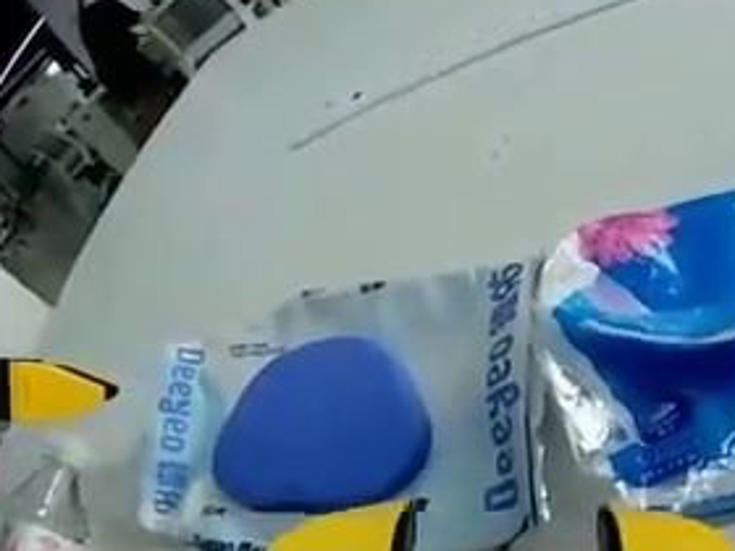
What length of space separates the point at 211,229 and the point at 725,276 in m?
0.383

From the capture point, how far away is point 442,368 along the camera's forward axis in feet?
0.656

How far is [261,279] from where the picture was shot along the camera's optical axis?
340 mm

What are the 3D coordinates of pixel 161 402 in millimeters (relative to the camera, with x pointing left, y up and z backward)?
(111, -65, -273)

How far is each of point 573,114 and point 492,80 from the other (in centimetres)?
8.3

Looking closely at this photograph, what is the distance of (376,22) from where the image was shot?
1.749ft

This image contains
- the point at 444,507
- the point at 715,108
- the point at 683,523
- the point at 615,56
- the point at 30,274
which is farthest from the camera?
the point at 30,274

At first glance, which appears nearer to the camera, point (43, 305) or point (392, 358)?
point (392, 358)

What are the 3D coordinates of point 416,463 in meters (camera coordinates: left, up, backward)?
(-0.015, -0.064, -0.182)

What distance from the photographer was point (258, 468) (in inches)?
8.81

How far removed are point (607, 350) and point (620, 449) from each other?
2.9 centimetres

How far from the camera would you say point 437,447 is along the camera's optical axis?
0.599 ft

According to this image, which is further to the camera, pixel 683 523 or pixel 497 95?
pixel 497 95

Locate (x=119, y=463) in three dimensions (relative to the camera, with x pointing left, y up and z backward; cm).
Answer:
(17.0, -12.0, -32.7)

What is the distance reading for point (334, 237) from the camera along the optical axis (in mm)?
315

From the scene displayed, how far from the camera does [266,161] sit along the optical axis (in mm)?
458

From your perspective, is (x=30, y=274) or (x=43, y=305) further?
(x=30, y=274)

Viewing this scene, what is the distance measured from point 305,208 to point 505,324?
205 mm

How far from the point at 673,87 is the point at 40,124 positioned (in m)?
5.293

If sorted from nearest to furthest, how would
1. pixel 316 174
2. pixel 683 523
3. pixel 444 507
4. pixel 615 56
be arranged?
pixel 683 523
pixel 444 507
pixel 615 56
pixel 316 174

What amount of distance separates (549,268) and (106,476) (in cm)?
32.0

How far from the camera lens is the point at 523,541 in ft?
0.491

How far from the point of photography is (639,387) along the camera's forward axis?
142mm
